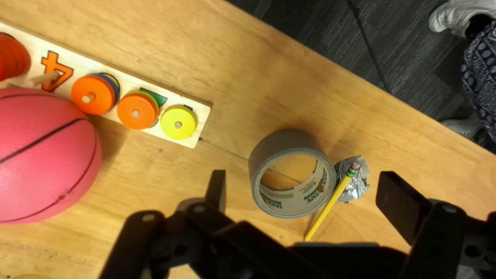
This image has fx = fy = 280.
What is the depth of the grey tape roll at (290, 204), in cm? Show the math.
Physical size ≈ 10.0 cm
Edge pixels: (264, 138), (313, 212)
Apparent size = √((313 − 264)² + (212 − 138)²) = 89 px
Distance = focal length × physical size ÷ apparent size = 280 × 10.0 ÷ 89 = 31.5 cm
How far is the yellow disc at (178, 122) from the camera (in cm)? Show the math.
Physical size ≈ 3.6 cm
Edge pixels: (163, 113), (193, 132)
Apparent size = √((193 − 163)² + (132 − 113)²) = 36 px
Distance = focal length × physical size ÷ apparent size = 280 × 3.6 ÷ 36 = 28.0 cm
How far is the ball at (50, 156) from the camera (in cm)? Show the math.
Physical size ≈ 10.5 cm
Edge pixels: (50, 93), (50, 216)
Apparent size = 216 − 93 = 123 px
Distance = focal length × physical size ÷ apparent size = 280 × 10.5 ÷ 123 = 23.9 cm
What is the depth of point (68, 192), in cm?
24.1
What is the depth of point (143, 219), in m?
0.105
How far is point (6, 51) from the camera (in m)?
0.240
